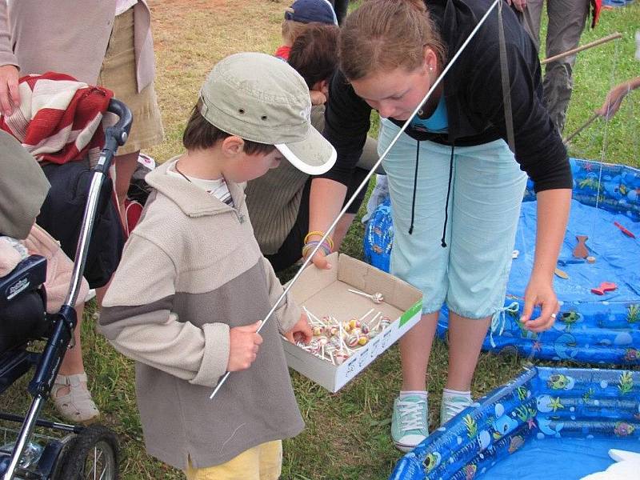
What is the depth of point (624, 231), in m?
3.607
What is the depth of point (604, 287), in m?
3.156
